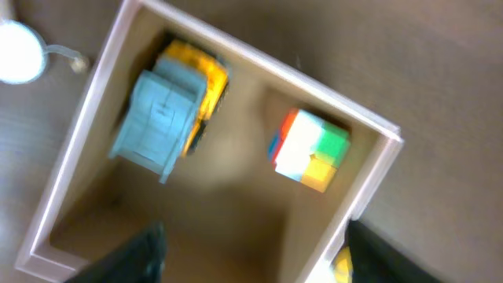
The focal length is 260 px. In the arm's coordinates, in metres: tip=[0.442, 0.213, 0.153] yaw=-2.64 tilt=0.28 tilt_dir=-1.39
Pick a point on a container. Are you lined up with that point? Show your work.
Container: at (255, 228)
Spot straight below the gripper: (235, 150)
Error right in the picture ≈ 0.021 m
Error up in the picture ≈ -0.083 m
Picture right, in the arm's axes = (cos(yaw), sin(yaw)) = (cos(-2.64), sin(-2.64)) = (-0.877, -0.481)
Picture up, in the arm's axes = (-sin(yaw), cos(yaw)) = (0.481, -0.877)
Move = error right * picture right + error up * picture up = 0.021 * (-0.877, -0.481) + (-0.083) * (0.481, -0.877) = (-0.058, 0.063) m
Goal = tip + move = (0.442, 0.213) + (-0.058, 0.063) = (0.384, 0.276) m
Distance to move = sqrt((-0.058)^2 + 0.063^2) = 0.086 m
Lined up (within 0.02 m)? 0.086 >= 0.02, so no
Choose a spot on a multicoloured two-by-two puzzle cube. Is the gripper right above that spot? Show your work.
Multicoloured two-by-two puzzle cube: at (310, 145)
Spot straight below the gripper: (235, 150)
Error right in the picture ≈ 0.057 m
Error up in the picture ≈ 0.014 m
Picture right, in the arm's axes = (cos(yaw), sin(yaw)) = (cos(-2.64), sin(-2.64)) = (-0.877, -0.481)
Picture up, in the arm's axes = (-sin(yaw), cos(yaw)) = (0.481, -0.877)
Move = error right * picture right + error up * picture up = 0.057 * (-0.877, -0.481) + 0.014 * (0.481, -0.877) = (-0.043, -0.040) m
Goal = tip + move = (0.442, 0.213) + (-0.043, -0.040) = (0.399, 0.173) m
Distance to move = sqrt((-0.043)^2 + (-0.040)^2) = 0.059 m
Lined up (within 0.02 m)? 0.059 >= 0.02, so no
